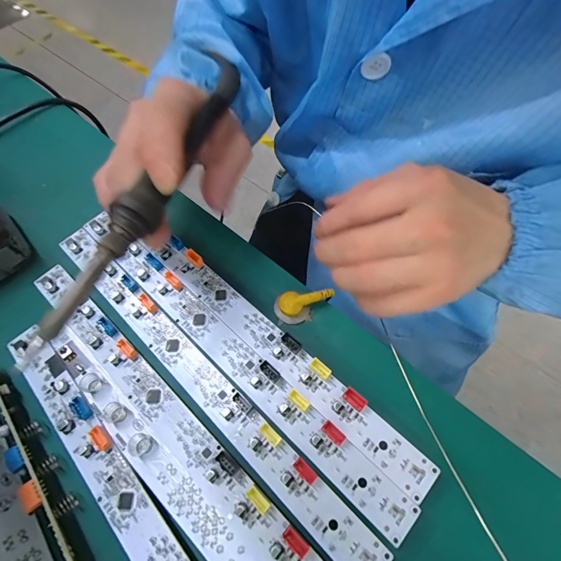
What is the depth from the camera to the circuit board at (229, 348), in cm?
21.3
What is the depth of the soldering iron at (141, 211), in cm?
16.6
